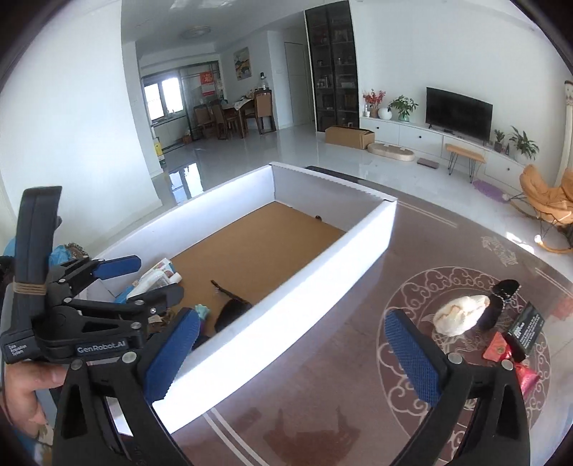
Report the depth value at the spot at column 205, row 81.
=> 405.0 centimetres.
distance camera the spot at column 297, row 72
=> 354.9 centimetres.
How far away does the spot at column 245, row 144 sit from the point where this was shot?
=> 333.9 centimetres.
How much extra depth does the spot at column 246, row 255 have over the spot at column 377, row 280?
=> 7.3 centimetres.
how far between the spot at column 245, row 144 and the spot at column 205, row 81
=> 287.4 centimetres.
